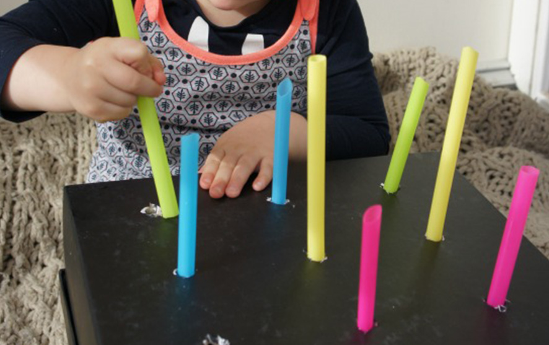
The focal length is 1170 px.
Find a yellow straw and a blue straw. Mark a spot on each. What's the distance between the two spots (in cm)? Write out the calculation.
Yellow straw: at (316, 157), depth: about 70.4 cm
Blue straw: at (188, 205), depth: about 70.6 cm
Difference across the image: about 8.2 cm
Depth difference = 70.6 - 70.4 = 0.2 cm
Distance = sqrt(difference across the image^2 + depth difference^2) = sqrt(8.2^2 + 0.2^2) = 8.2 cm
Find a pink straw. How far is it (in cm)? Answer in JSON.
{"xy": [513, 235], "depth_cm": 69.5}
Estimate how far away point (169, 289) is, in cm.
70.5
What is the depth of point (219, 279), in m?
0.717
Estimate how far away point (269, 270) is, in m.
0.726
